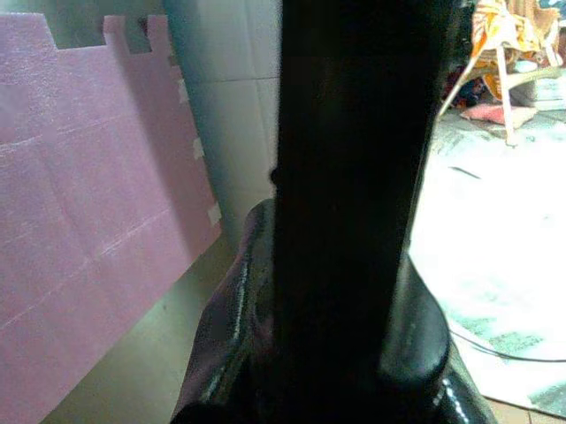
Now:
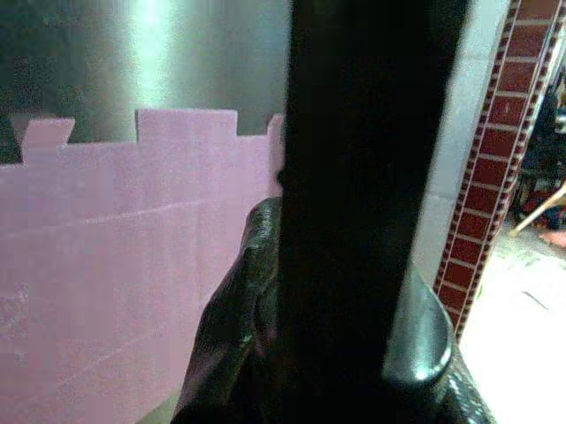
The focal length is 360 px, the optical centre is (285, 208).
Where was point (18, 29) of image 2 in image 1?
out of view
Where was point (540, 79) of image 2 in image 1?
out of view
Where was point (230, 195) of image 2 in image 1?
[80, 126]
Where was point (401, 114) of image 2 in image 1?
on the gripper
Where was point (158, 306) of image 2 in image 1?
[25, 274]
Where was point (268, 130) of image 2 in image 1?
[106, 38]
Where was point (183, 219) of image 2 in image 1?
[16, 164]
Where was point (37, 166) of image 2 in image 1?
out of view
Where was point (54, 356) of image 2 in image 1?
out of view
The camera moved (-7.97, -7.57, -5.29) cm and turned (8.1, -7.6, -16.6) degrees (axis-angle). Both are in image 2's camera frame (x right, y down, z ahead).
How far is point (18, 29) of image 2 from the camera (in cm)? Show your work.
In image 1: out of view, so can't triangulate
Estimated depth ≈ 28.5 cm
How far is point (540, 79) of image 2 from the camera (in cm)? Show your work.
In image 1: out of view, so can't triangulate
Estimated depth ≈ 52.1 cm
